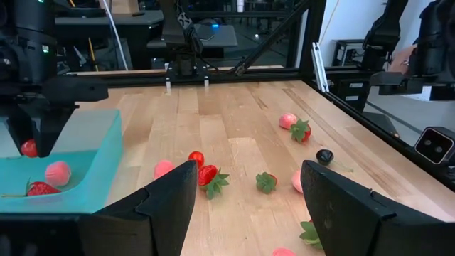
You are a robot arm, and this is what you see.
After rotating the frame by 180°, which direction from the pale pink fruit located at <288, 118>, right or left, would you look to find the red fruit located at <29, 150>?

right

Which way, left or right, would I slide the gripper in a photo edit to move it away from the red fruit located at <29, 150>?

right

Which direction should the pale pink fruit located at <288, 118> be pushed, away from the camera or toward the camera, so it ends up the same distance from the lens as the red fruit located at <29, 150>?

toward the camera

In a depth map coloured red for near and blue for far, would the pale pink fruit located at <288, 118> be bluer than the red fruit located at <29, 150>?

yes

